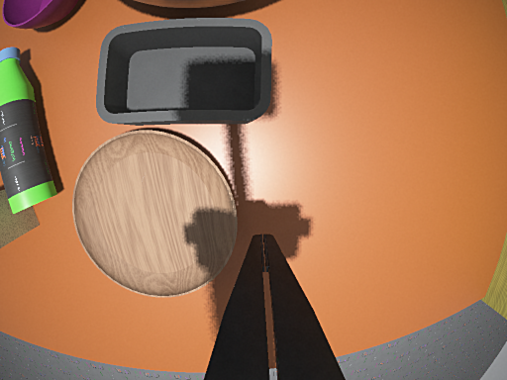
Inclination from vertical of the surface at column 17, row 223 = 0°
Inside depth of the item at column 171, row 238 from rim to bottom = 16 mm
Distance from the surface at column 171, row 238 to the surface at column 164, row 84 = 142 mm
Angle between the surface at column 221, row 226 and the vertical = 59°
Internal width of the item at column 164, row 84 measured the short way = 63 mm
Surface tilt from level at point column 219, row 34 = 90°
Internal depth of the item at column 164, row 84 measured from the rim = 45 mm
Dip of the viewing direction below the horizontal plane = 76°
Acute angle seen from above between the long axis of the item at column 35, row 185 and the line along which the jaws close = 75°
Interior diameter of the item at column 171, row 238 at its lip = 157 mm
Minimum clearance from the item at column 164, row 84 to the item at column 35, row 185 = 91 mm
